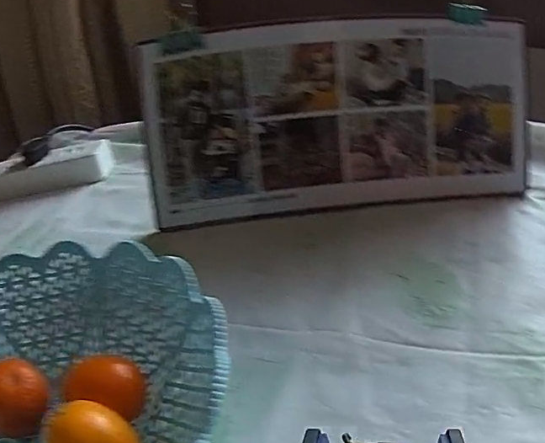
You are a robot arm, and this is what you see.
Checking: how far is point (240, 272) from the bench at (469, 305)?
approx. 14.4 centimetres
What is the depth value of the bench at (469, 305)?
approx. 27.7 centimetres
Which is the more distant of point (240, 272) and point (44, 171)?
point (44, 171)
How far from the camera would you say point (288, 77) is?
approx. 36.8 centimetres
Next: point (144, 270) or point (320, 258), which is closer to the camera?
point (144, 270)
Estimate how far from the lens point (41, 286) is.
approx. 28.0 centimetres
